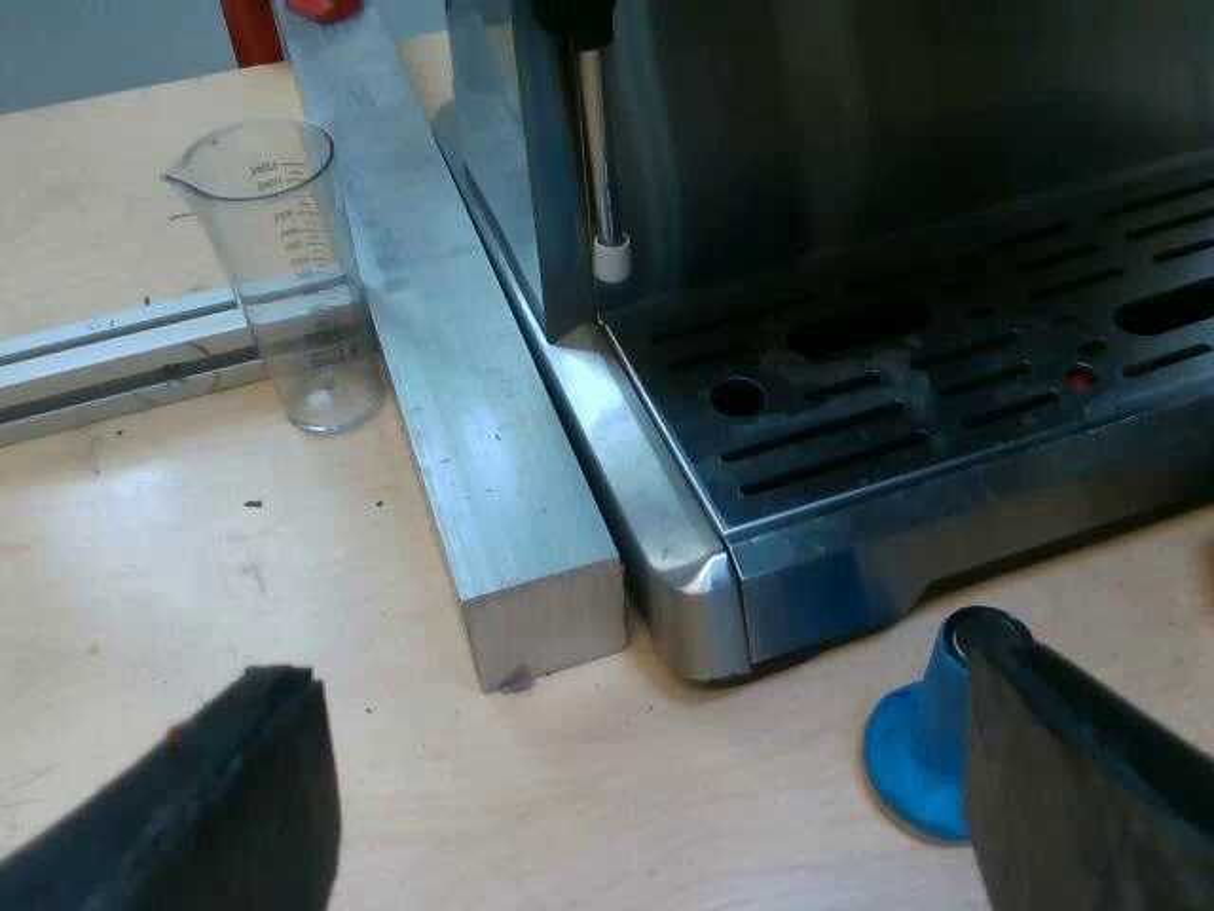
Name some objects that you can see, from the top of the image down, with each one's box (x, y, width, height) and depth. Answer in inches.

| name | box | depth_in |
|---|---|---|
| silver espresso machine | [436, 0, 778, 679] | 16.5 |
| clear plastic measuring cup | [163, 120, 220, 311] | 14.9 |
| blue metal tamper | [863, 607, 169, 236] | 13.3 |

